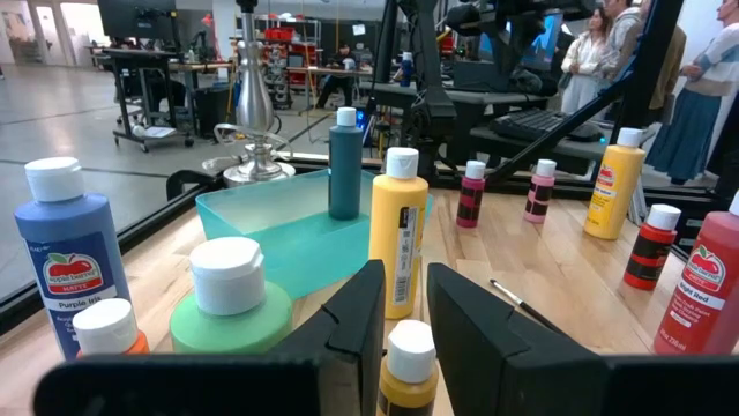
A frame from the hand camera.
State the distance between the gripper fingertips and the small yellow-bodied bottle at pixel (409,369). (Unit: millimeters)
I'd put it at 102mm.
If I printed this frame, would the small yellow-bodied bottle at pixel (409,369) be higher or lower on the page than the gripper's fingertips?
In the frame, the small yellow-bodied bottle at pixel (409,369) appears lower than the gripper's fingertips.
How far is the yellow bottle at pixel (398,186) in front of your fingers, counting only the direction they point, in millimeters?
Estimated 212mm.
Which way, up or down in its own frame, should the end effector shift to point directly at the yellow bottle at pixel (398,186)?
Shift down.
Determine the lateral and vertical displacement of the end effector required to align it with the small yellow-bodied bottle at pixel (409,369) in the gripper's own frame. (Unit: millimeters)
It's 8mm to the right and 86mm down.
